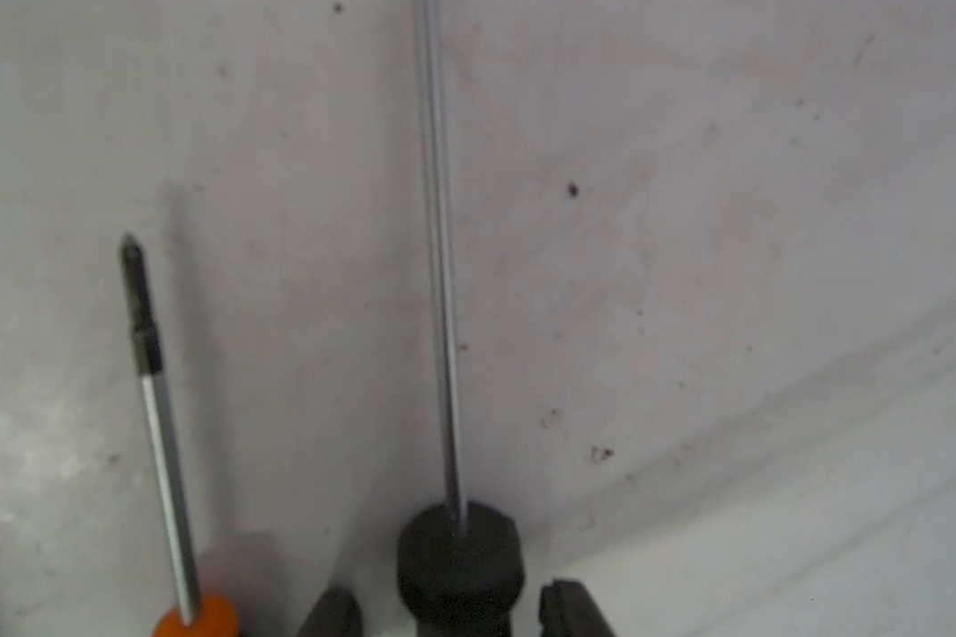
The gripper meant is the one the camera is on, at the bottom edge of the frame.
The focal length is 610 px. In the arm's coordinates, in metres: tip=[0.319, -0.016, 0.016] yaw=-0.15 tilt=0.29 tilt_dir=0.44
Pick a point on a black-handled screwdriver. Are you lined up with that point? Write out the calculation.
Black-handled screwdriver: pixel (440, 269)
Going straight down, the gripper lands at: (446, 604)
Gap right in the picture ≈ -0.001 m
Gap up in the picture ≈ 0.054 m
Picture right, in the arm's axes = (cos(yaw), sin(yaw)) = (cos(-0.15), sin(-0.15)) = (0.989, -0.149)
Picture up, in the arm's axes = (-sin(yaw), cos(yaw)) = (0.149, 0.989)
Move = gap right × picture right + gap up × picture up = -0.001 × (0.989, -0.149) + 0.054 × (0.149, 0.989) = (0.007, 0.054) m
Goal = tip + move = (0.319, -0.016) + (0.007, 0.054) = (0.326, 0.038) m
Length of the move = √(0.007² + 0.054²) = 0.054 m
Lined up (within 0.02 m)? 0.054 ≥ 0.02, so no
